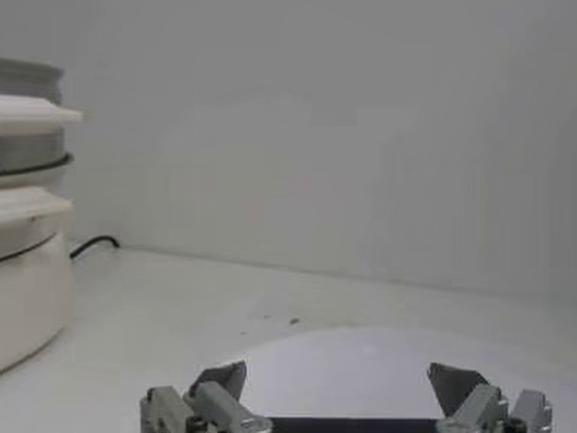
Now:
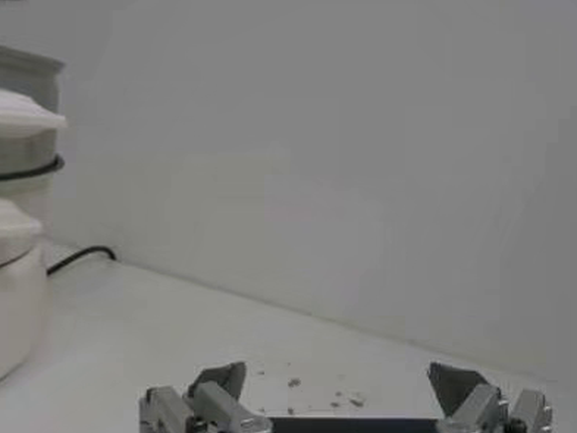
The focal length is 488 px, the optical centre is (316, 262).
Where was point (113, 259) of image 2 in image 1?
[117, 246]
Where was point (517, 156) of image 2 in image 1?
[464, 105]
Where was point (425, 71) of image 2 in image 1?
[374, 39]
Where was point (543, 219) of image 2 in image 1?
[493, 158]
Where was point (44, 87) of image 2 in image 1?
[50, 92]
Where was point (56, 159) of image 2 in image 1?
[66, 155]
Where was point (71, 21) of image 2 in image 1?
[48, 32]
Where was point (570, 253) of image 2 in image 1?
[520, 184]
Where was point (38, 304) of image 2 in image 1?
[68, 280]
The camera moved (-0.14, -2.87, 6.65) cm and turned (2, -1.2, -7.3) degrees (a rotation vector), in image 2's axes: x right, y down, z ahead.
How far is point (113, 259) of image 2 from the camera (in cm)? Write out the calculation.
Match in image 1: (117, 246)
Lens distortion: small
Corrected for the turn = (117, 246) rotated by (-2, 1.2, 7.3) degrees = (132, 239)
Disparity in y = 239 - 259 = -20 px
Pixels from centre = 239 - 262 = -23 px
Depth = (focal length * move down - pixels from centre * move ahead) / disparity = (488 * (-2.87) - (-23) * 6.65) / (-20) = (-1400.56 - (-152.95)) / (-20) = -1247.61 / (-20) = 62.4 cm
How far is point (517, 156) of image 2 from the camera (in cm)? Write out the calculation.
Match in image 1: (464, 105)
Lens distortion: small
Corrected for the turn = (464, 105) rotated by (-2, 1.2, 7.3) degrees = (491, 143)
Disparity in x = 491 - 517 = -26 px
Pixels from centre = 491 - 316 = 175 px
Depth = (focal length * move right - pixels from centre * move ahead) / disparity = (488 * (-0.14) - 175 * 6.65) / (-26) = (-68.32 - 1163.75) / (-26) = -1232.07 / (-26) = 47.4 cm
